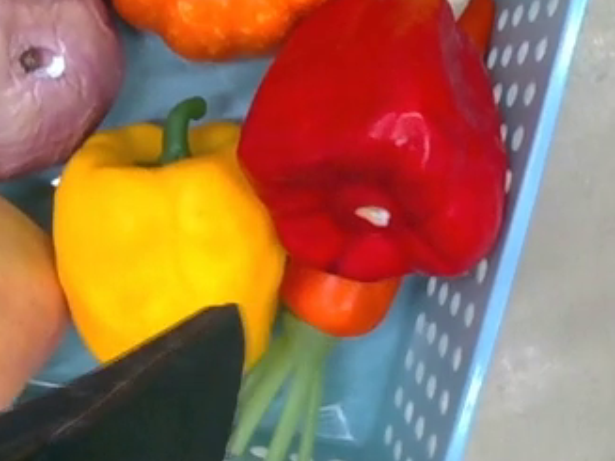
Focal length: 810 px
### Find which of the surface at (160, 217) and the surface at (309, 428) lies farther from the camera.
The surface at (309, 428)

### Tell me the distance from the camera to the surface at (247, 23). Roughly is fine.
26 centimetres

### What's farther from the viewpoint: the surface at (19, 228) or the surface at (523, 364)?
The surface at (523, 364)

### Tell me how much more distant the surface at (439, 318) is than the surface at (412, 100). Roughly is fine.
7 centimetres

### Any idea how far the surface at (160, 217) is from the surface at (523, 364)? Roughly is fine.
17 centimetres

